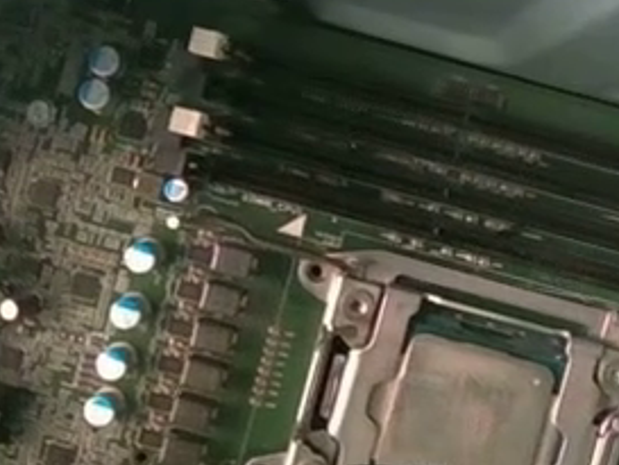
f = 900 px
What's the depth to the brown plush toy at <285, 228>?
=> No brown plush toy in this image.
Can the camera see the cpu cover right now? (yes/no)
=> Yes.
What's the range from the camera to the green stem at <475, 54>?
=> Not visible.
